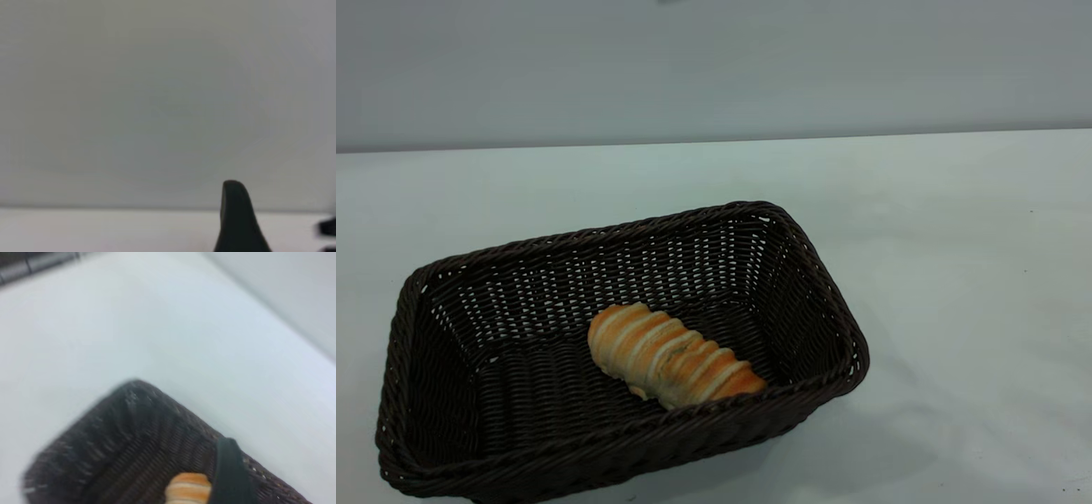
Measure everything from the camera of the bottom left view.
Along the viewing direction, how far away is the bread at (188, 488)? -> The distance from the camera to the bread at (188, 488) is 40.8 centimetres.
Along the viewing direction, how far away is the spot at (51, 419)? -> The distance from the camera to the spot at (51, 419) is 49.7 centimetres.
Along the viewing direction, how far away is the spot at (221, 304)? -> The distance from the camera to the spot at (221, 304) is 65.1 centimetres.
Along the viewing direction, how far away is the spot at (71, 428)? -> The distance from the camera to the spot at (71, 428) is 39.0 centimetres.
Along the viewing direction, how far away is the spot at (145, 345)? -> The distance from the camera to the spot at (145, 345) is 58.5 centimetres.
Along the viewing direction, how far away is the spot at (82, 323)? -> The distance from the camera to the spot at (82, 323) is 61.8 centimetres.
